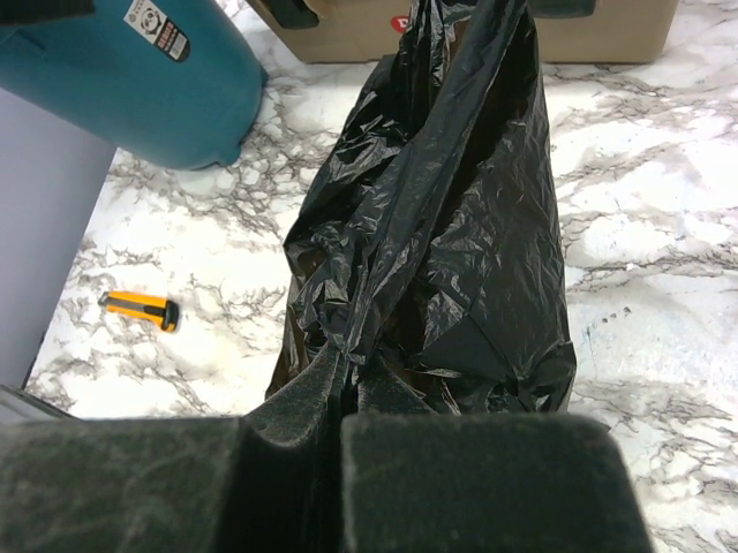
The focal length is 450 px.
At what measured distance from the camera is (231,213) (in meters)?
0.57

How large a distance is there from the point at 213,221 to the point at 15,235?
0.32 metres

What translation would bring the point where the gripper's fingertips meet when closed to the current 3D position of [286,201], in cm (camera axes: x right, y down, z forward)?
(-9.8, -11.4, 39.4)

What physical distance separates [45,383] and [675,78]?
84.0 centimetres

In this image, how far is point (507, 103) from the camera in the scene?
0.14 metres

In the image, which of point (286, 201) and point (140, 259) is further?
point (140, 259)

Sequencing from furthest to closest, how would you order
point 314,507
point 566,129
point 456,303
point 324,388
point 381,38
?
point 381,38
point 566,129
point 456,303
point 324,388
point 314,507

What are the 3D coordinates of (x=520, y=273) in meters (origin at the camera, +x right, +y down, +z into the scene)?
(0.048, -0.002, 0.145)

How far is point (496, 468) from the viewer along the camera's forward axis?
3.1 centimetres

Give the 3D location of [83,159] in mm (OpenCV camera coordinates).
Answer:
(-456, -190, 705)

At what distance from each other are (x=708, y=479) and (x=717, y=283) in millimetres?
147

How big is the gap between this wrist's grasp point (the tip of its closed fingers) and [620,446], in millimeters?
303

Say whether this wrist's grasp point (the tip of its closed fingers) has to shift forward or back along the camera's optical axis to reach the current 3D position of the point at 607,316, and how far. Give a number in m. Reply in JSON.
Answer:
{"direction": "forward", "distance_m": 0.226}

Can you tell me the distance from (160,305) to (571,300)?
46.7cm

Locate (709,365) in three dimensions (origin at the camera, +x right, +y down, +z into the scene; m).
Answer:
(0.256, 0.065, 0.339)

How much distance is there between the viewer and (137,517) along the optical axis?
0.03m

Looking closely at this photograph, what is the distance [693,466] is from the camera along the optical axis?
1.075 ft

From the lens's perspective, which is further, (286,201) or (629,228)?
(286,201)

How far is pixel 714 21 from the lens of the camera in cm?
40.2

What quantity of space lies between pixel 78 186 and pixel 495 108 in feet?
2.50

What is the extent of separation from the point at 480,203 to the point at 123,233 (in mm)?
647

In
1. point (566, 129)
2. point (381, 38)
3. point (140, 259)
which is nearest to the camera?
point (566, 129)

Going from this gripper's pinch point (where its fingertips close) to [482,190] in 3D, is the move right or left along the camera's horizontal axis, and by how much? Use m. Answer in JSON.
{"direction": "right", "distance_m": 0.039}

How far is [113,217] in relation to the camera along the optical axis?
26.29 inches

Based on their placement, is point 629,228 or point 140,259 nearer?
point 629,228

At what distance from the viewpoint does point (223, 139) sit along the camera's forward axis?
1.834 feet

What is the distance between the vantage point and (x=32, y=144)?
2.111 ft
